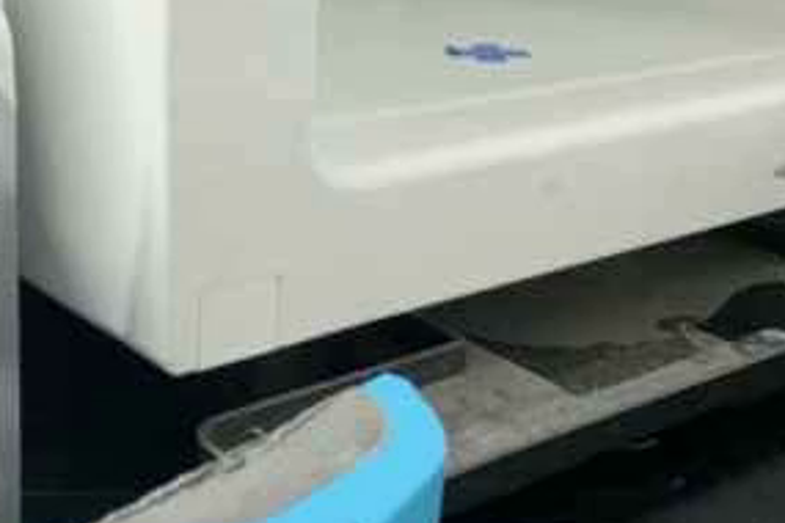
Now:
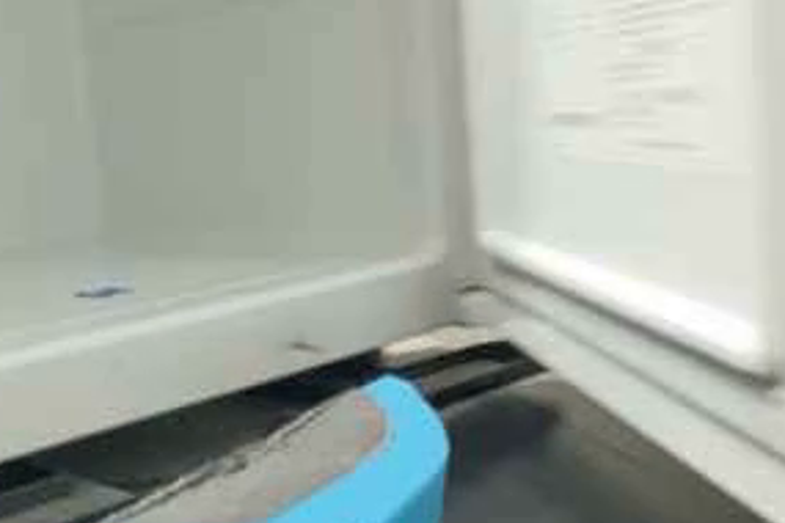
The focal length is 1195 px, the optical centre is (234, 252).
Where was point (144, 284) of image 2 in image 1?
[536, 47]
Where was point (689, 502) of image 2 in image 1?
out of view
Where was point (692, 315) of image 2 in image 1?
out of view
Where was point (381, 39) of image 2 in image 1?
out of view
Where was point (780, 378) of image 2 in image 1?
out of view
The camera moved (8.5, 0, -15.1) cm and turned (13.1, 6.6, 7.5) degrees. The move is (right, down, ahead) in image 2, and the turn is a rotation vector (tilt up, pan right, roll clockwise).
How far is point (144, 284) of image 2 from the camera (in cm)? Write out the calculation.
Match in image 1: (536, 47)
Lens distortion: small
Without the rotation = (536, 47) rotated by (-13.1, -6.6, -7.5) degrees = (379, 296)
Parallax in x = 379 - 144 = 235 px
Pixels from centre = 379 - 234 = 145 px
Depth = (focal length · move right - pixels from centre · move ahead) / parallax = (1195 · 8.5 - 145 · (-15.1)) / 235 = (10157.5 - (-2189.5)) / 235 = 12347 / 235 = 52.5 cm
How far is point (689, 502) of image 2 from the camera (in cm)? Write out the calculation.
Match in image 1: out of view, so can't triangulate
Depth by eye ≈ 40.4 cm
